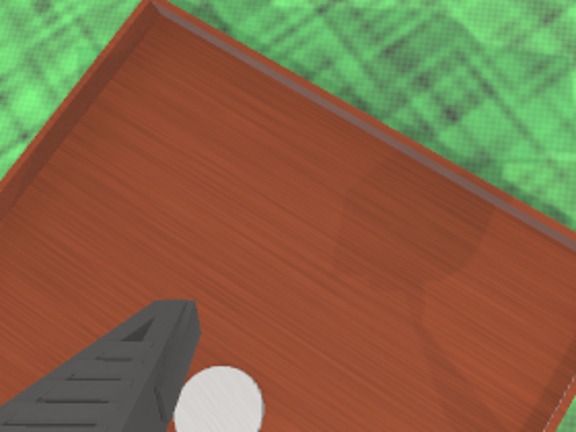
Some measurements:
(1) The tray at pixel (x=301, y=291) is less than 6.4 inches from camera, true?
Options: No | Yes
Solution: No
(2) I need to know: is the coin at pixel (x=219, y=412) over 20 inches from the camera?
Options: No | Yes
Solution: No
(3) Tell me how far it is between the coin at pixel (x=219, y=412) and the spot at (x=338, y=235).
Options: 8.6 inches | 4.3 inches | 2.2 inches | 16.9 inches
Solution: 2.2 inches
